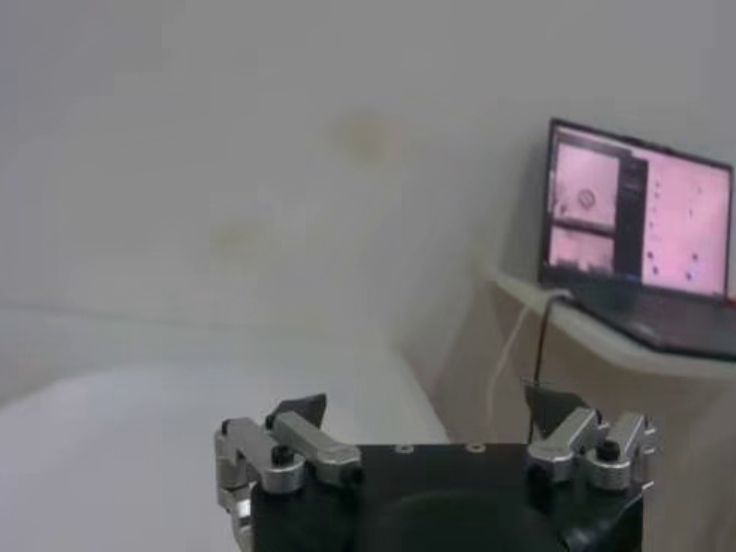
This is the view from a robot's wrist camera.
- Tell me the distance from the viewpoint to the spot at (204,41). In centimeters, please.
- 65.8 centimeters
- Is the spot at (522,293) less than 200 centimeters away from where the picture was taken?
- yep
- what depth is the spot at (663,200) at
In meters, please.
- 0.744 meters
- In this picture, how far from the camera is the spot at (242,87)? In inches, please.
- 26.6 inches
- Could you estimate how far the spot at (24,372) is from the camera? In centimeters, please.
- 53.5 centimeters
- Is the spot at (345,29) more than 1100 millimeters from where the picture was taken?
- nope
